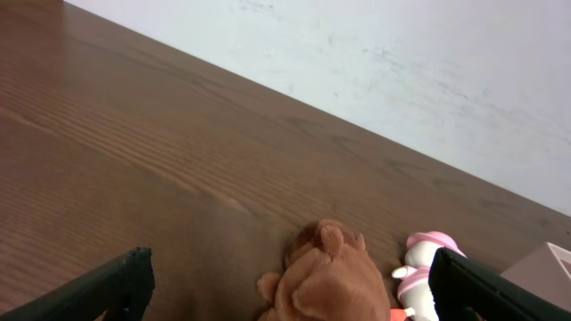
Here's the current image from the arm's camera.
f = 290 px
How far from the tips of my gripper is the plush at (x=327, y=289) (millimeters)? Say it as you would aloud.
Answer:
one hundred one millimetres
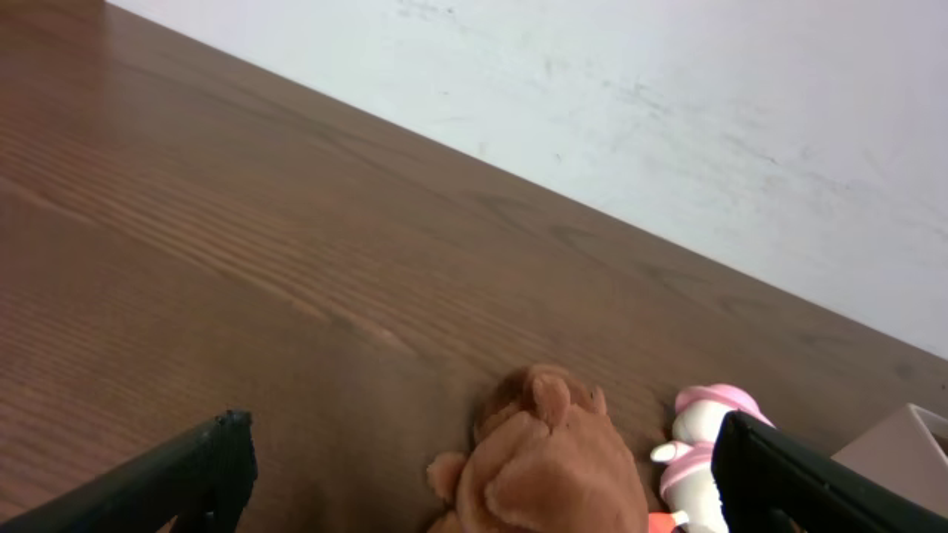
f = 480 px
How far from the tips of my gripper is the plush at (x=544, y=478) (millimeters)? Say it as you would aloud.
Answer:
one hundred one millimetres
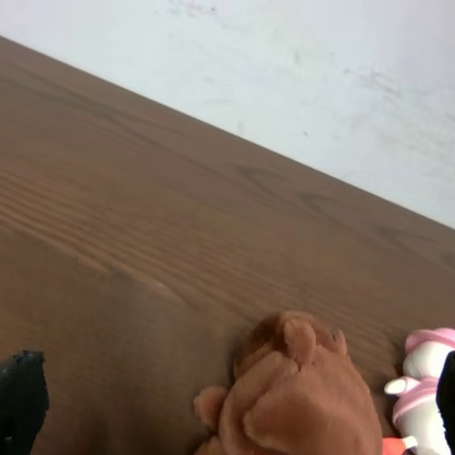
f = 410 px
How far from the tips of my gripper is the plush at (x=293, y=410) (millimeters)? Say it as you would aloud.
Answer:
one hundred one millimetres
